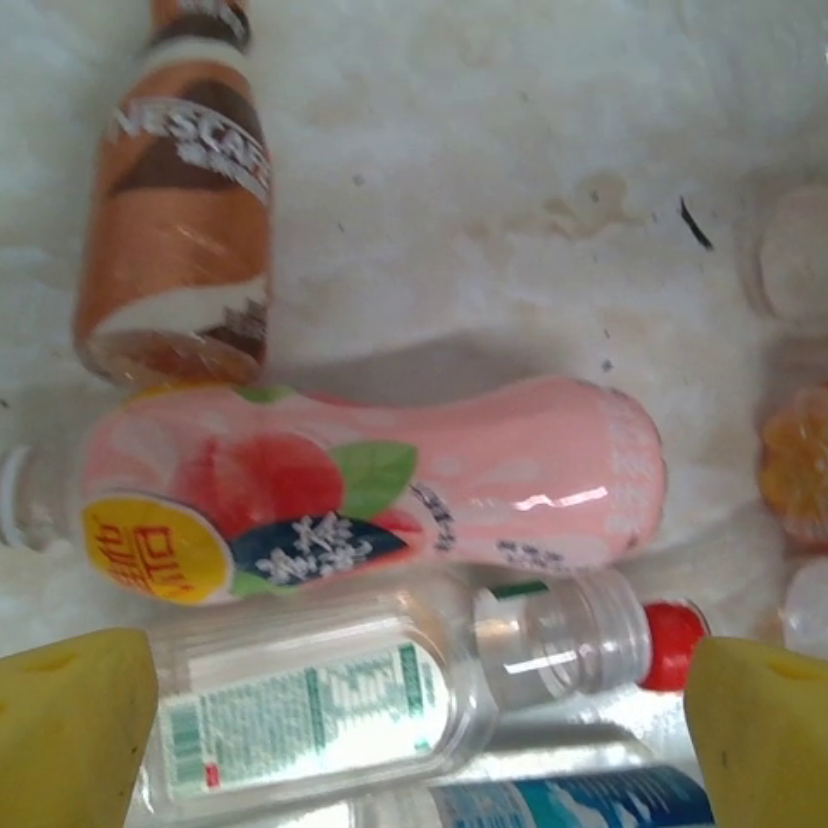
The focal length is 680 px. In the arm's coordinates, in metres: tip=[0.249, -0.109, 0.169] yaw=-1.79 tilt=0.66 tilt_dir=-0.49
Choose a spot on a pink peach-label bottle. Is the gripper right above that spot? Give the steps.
Pink peach-label bottle: pixel (207, 492)
Going straight down, the gripper lands at: (343, 598)
Error right in the picture ≈ -0.038 m
Error up in the picture ≈ 0.029 m
Picture right, in the arm's axes = (cos(yaw), sin(yaw)) = (cos(-1.79), sin(-1.79)) = (-0.217, -0.976)
Picture up, in the arm's axes = (-sin(yaw), cos(yaw)) = (0.976, -0.217)
Move = error right × picture right + error up × picture up = -0.038 × (-0.217, -0.976) + 0.029 × (0.976, -0.217) = (0.037, 0.031) m
Goal = tip + move = (0.249, -0.109) + (0.037, 0.031) = (0.286, -0.078) m
Distance to move = √(0.037² + 0.031²) = 0.048 m
Lined up (within 0.02 m)? 0.048 ≥ 0.02, so no
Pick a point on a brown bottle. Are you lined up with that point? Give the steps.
Brown bottle: pixel (176, 268)
Going straight down, the gripper lands at: (343, 598)
Error right in the picture ≈ -0.051 m
Error up in the picture ≈ 0.092 m
Picture right, in the arm's axes = (cos(yaw), sin(yaw)) = (cos(-1.79), sin(-1.79)) = (-0.217, -0.976)
Picture up, in the arm's axes = (-sin(yaw), cos(yaw)) = (0.976, -0.217)
Move = error right × picture right + error up × picture up = -0.051 × (-0.217, -0.976) + 0.092 × (0.976, -0.217) = (0.101, 0.030) m
Goal = tip + move = (0.249, -0.109) + (0.101, 0.030) = (0.350, -0.079) m
Distance to move = √(0.101² + 0.030²) = 0.105 m
Lined up (within 0.02 m)? 0.105 ≥ 0.02, so no
